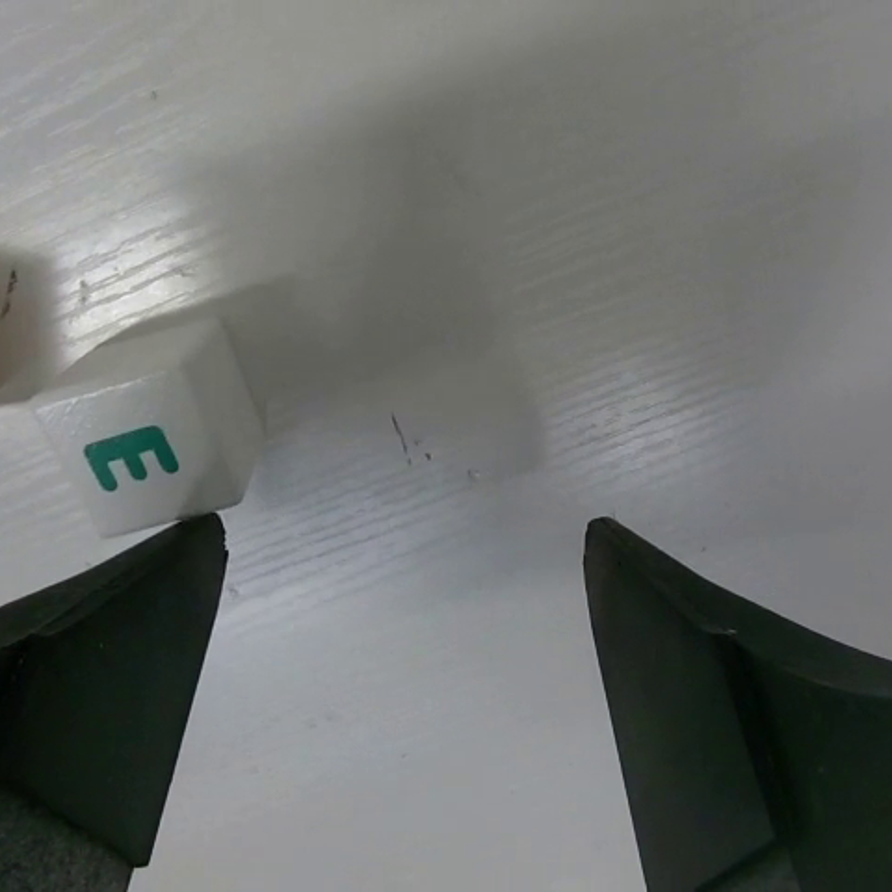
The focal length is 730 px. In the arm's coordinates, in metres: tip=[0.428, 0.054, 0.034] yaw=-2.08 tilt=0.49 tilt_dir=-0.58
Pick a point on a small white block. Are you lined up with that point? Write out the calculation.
Small white block: pixel (149, 419)
Spot straight below the gripper: (401, 492)
Offset right in the image ≈ -0.043 m
Offset up in the image ≈ 0.030 m
Image right, in the arm's axes = (cos(yaw), sin(yaw)) = (cos(-2.08), sin(-2.08)) = (-0.487, -0.873)
Image up, in the arm's axes = (-sin(yaw), cos(yaw)) = (0.873, -0.487)
Move = offset right × image right + offset up × image up = -0.043 × (-0.487, -0.873) + 0.030 × (0.873, -0.487) = (0.047, 0.023) m
New position = tip + move = (0.428, 0.054) + (0.047, 0.023) = (0.475, 0.077) m
Length of the move = √(0.047² + 0.023²) = 0.052 m
Lined up (within 0.02 m)? 0.052 ≥ 0.02, so no
